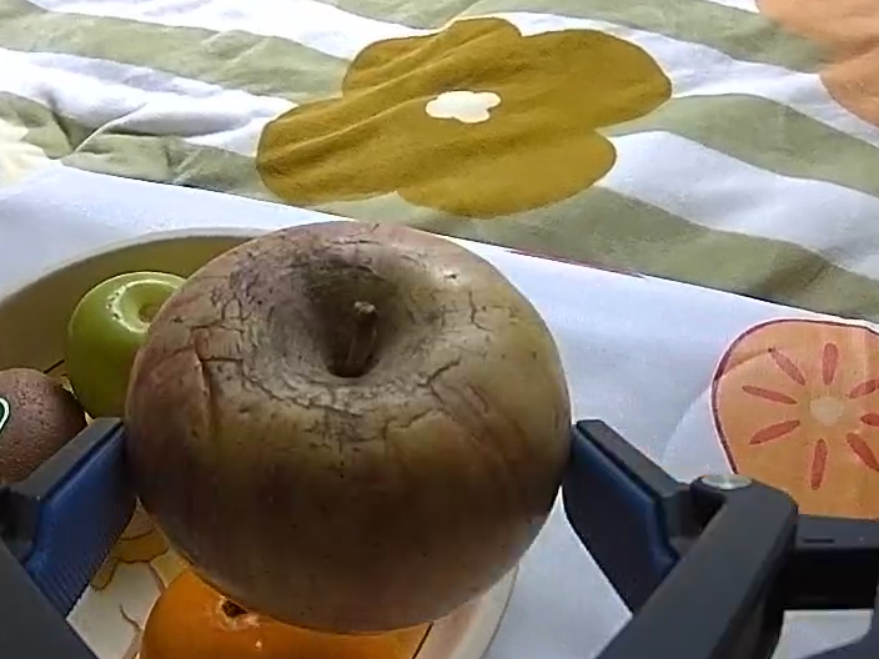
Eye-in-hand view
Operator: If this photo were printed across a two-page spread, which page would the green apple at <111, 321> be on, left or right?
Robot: left
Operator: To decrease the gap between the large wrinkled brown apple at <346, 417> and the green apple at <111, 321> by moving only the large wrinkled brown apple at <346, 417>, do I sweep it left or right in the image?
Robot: left
